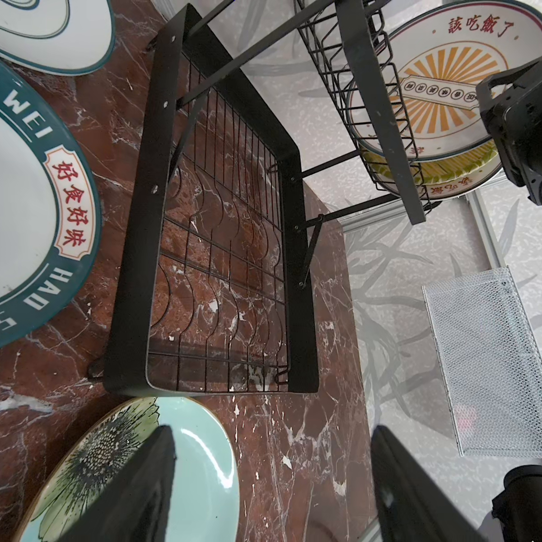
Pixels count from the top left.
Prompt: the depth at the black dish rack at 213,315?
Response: 37.8 centimetres

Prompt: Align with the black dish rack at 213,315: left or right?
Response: left

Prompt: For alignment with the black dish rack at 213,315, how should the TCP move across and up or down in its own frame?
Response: 7.8 centimetres to the left, 12.9 centimetres down

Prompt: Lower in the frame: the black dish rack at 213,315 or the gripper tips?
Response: the gripper tips

